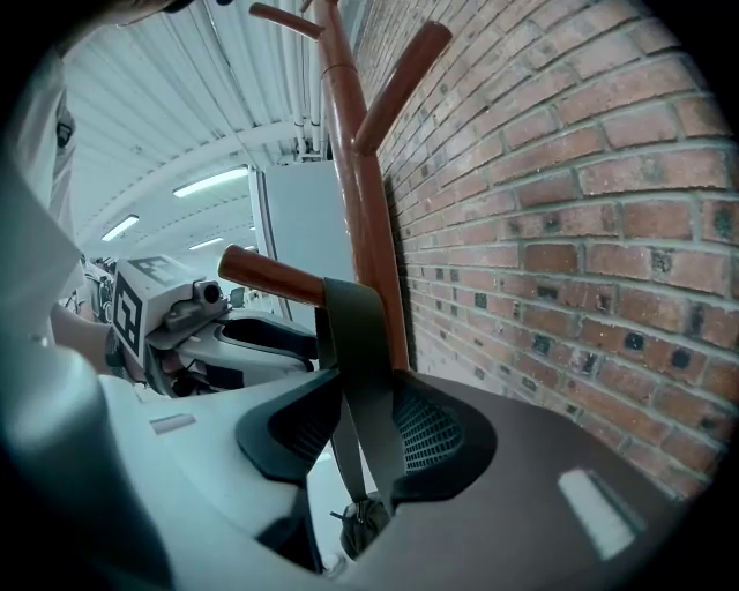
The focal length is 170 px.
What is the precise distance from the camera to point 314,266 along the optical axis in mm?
674

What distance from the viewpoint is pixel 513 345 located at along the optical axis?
0.332 m

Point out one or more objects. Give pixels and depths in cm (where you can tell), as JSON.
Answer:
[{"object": "bag", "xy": [364, 524]}, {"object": "peg", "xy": [270, 274], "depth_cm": 8.1}]

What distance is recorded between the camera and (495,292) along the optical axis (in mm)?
365

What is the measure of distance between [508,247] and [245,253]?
432 mm

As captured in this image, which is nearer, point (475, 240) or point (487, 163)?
point (487, 163)

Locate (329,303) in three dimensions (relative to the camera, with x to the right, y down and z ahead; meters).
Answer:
(-0.023, 0.007, 0.100)

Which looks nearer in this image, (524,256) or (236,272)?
(236,272)

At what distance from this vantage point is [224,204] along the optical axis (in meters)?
3.214

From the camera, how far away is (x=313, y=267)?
67.4 cm

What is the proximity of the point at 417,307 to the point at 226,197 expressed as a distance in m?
4.622

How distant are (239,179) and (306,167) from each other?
11.086 feet

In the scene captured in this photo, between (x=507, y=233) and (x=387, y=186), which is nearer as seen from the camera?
(x=507, y=233)

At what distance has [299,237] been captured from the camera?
0.643 meters

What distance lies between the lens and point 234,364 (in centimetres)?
9.3

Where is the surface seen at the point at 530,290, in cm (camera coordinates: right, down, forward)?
(32.5, -0.1, 27.5)

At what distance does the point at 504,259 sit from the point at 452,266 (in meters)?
0.189

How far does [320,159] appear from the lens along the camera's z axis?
6.861 feet
